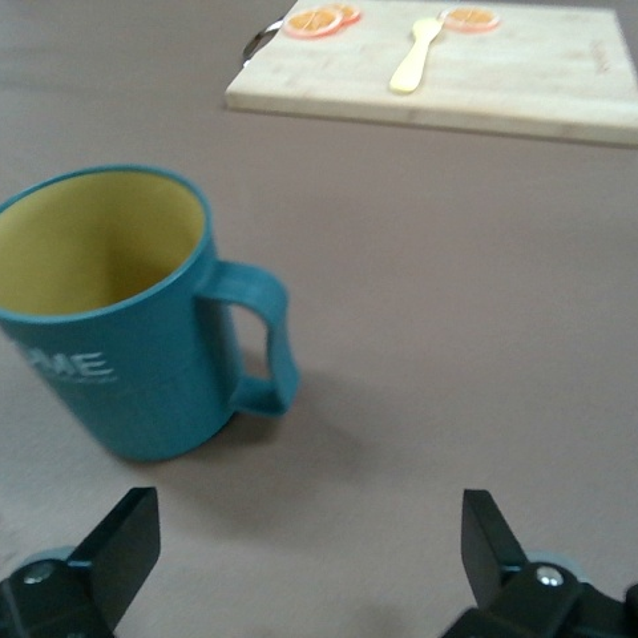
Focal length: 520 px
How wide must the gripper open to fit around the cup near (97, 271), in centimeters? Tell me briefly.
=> The true width of the cup near (97, 271) is 7.7 cm.
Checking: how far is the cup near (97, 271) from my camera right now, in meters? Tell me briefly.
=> From where the picture was taken, the cup near (97, 271) is about 0.229 m away.
